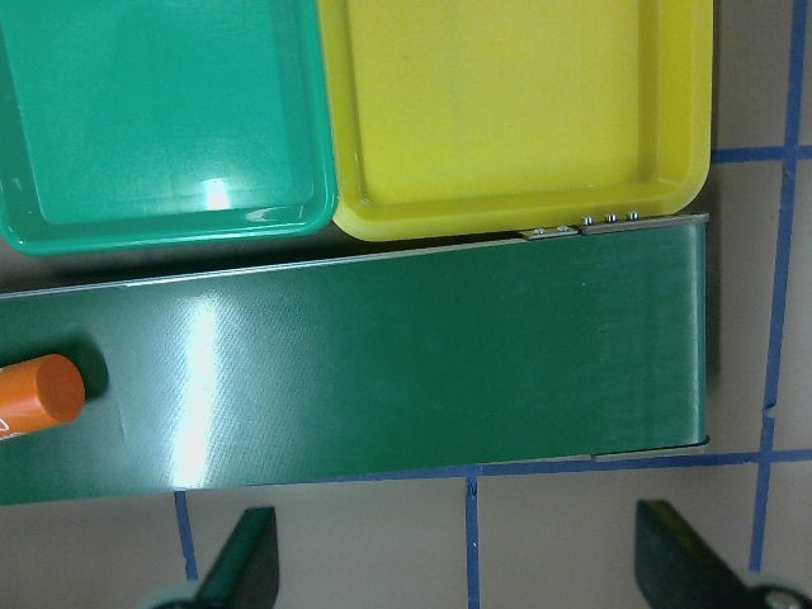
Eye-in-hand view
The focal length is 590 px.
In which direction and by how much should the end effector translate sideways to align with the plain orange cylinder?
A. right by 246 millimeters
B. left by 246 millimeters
B
